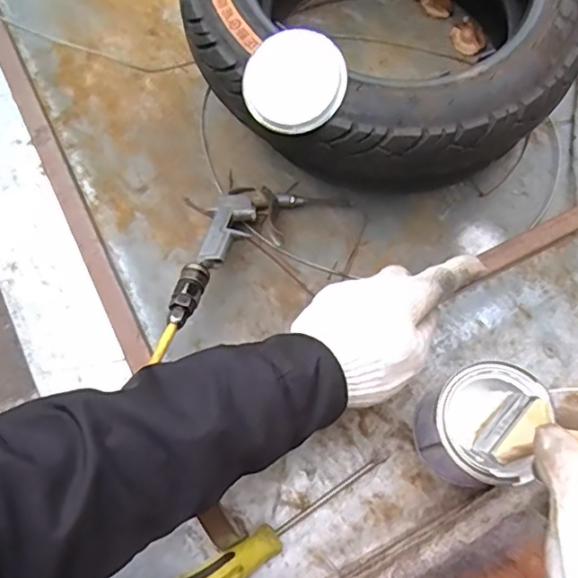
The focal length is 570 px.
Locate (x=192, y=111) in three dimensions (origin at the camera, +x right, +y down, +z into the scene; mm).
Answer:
(-105, -193, 624)

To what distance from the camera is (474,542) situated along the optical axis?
1.557 ft

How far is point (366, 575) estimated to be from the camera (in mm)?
463

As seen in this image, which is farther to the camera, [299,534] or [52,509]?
[299,534]

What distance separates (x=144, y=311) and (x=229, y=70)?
23.6 cm

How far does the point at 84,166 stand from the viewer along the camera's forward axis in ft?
1.96

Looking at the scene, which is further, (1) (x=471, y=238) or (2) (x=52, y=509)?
(1) (x=471, y=238)

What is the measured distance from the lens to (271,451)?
0.34m

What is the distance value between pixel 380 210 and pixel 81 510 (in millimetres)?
418

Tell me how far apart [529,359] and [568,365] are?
0.04 meters

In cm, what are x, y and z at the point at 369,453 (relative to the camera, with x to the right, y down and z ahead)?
(7.1, 14.5, 50.6)

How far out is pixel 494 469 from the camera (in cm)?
41.8

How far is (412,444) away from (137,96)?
0.46 metres

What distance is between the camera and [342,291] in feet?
1.47

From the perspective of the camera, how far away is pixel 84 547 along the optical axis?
262 millimetres

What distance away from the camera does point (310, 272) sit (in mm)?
569

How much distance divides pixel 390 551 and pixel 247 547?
11.8 cm

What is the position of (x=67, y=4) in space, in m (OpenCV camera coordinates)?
(-0.263, -0.338, 0.679)

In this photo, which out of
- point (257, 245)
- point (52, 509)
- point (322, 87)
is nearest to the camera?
point (52, 509)

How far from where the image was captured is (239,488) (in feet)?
1.60

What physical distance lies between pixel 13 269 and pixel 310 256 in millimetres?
289

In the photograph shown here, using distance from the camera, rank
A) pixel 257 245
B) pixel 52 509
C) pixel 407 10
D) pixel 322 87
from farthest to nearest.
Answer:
pixel 407 10
pixel 257 245
pixel 322 87
pixel 52 509
